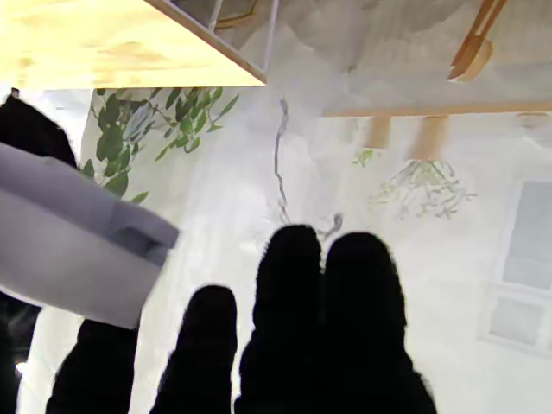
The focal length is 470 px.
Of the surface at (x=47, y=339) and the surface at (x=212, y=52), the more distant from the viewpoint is the surface at (x=47, y=339).
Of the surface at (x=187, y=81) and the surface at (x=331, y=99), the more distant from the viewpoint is the surface at (x=331, y=99).
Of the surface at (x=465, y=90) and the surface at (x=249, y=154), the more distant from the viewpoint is the surface at (x=249, y=154).
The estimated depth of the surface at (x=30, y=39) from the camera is 357 mm.
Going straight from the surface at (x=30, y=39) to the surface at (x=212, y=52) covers 152 mm.
